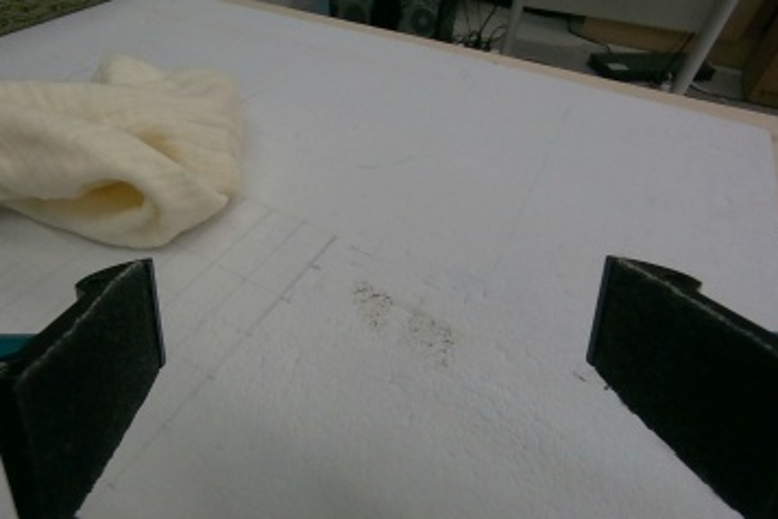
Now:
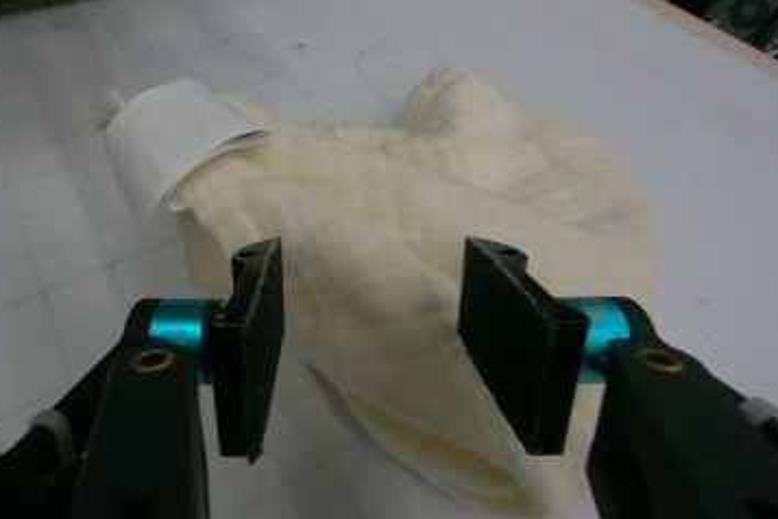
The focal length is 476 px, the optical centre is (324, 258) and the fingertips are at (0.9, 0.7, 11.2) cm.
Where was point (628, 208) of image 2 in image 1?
[216, 89]
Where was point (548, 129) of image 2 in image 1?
[179, 73]
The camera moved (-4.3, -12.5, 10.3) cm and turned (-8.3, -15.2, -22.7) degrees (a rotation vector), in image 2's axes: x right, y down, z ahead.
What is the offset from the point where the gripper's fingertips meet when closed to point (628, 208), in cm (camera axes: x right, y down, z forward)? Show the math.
Match in image 1: (216, 89)
Lens distortion: small
Without the rotation = (216, 89) rotated by (8.3, 15.2, 22.7) degrees = (430, 3)
Shift in y = 3 - 208 = -205 px
Pixels from centre = 3 - 258 = -255 px
Depth = (focal length × move down - pixels from centre × move ahead) / shift = (476 × (-12.5) - (-255) × 10.3) / (-205) = (-5950 - (-2626.5)) / (-205) = -3323.5 / (-205) = 16.2 cm
Right of the camera ≈ 10.5 cm
Down from the camera ≈ -1.7 cm
From the fingertips = (right, down, depth) - fingertips = (10.5, -1.7, 16.2) - (0.9, 0.7, 11.2) = (9.6, -2.4, 5.0) cm
Would the fingertips close on that exact spot? no
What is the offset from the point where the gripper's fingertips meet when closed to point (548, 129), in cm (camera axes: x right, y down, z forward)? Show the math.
Match in image 1: (179, 73)
Lens distortion: small
Without the rotation = (179, 73) rotated by (8.3, 15.2, 22.7) degrees = (400, -24)
Shift in y = -24 - 129 = -153 px
Pixels from centre = -24 - 258 = -282 px
Depth = (focal length × move down - pixels from centre × move ahead) / shift = (476 × (-12.5) - (-282) × 10.3) / (-153) = (-5950 - (-2904.6)) / (-153) = -3045.4 / (-153) = 19.9 cm
Right of the camera = (x - centre x) × depth / focal length = (548 - 324) × 19.9 / 476 = 9.4 cm
Down from the camera = (y - centre y) × depth / focal length = (129 - 258) × 19.9 / 476 = -5.4 cm
From the fingertips = (right, down, depth) - fingertips = (9.4, -5.4, 19.9) - (0.9, 0.7, 11.2) = (8.5, -6.1, 8.7) cm
Would the fingertips close on that exact spot? no
